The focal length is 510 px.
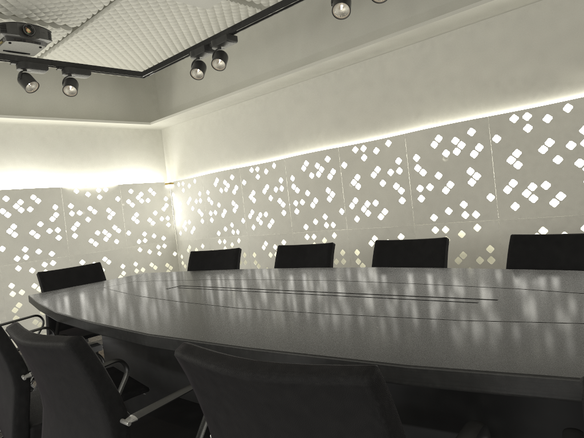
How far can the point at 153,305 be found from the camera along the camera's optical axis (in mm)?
2012

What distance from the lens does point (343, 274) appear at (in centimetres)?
229

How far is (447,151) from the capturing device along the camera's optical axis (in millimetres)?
3441

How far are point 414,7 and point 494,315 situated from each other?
2.83 meters

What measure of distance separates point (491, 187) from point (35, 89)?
9.67 feet

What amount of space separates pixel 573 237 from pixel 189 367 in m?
1.74

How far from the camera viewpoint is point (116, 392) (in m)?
1.16

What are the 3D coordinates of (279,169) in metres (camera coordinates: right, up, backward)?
(-0.11, 0.43, -4.45)

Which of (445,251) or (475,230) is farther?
(475,230)

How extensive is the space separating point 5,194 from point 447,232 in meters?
3.69

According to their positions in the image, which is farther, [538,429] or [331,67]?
[331,67]

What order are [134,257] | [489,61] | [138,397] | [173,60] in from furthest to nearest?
1. [134,257]
2. [173,60]
3. [489,61]
4. [138,397]

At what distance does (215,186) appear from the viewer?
5.18 meters

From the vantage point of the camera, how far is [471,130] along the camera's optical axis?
3.31m

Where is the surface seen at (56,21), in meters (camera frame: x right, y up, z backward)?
(-1.69, 1.41, -3.62)

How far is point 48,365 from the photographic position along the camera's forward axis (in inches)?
46.7

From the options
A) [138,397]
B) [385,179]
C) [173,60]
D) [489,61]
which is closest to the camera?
[138,397]

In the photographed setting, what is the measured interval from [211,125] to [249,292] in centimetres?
338

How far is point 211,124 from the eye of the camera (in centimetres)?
513

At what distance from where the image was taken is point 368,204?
3.92m

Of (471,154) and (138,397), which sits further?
(471,154)

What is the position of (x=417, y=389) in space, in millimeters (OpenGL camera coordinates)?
(320, -434, -1286)

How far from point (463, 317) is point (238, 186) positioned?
12.2 ft
